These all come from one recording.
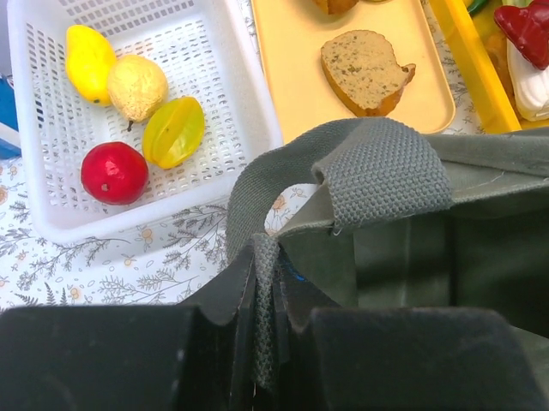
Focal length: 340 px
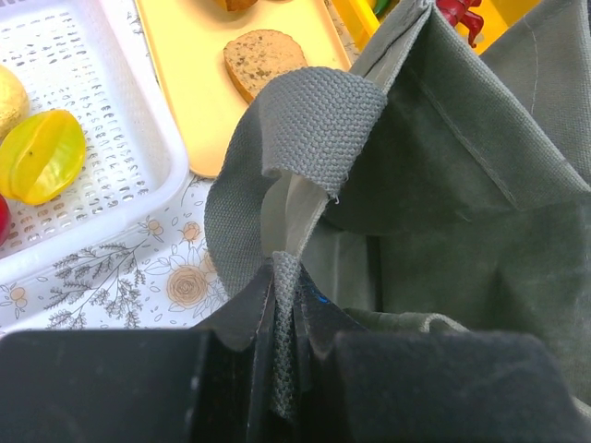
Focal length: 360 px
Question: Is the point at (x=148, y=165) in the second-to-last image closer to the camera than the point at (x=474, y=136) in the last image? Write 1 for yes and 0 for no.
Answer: 0

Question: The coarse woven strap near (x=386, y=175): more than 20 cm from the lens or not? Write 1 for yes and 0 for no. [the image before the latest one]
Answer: 0

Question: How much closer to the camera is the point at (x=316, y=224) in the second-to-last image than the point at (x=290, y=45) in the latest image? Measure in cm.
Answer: 30.2

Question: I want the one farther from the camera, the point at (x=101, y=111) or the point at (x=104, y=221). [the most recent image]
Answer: point at (x=101, y=111)

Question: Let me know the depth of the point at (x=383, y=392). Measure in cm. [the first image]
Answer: 2.9

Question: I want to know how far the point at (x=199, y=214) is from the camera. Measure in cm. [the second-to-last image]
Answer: 42.5

